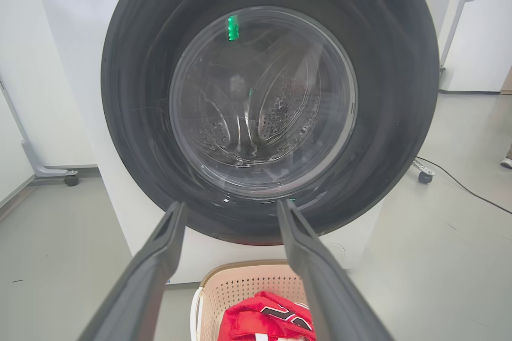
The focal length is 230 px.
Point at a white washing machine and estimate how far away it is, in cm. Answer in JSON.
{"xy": [240, 127], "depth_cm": 45.4}
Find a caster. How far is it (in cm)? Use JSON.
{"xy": [425, 178], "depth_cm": 101.3}
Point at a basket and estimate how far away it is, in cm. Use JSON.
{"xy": [231, 284], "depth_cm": 51.2}
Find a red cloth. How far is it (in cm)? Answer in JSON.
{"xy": [267, 315], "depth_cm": 44.1}
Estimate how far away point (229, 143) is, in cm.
46.9
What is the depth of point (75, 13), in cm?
31.1
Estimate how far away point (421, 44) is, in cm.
27.1
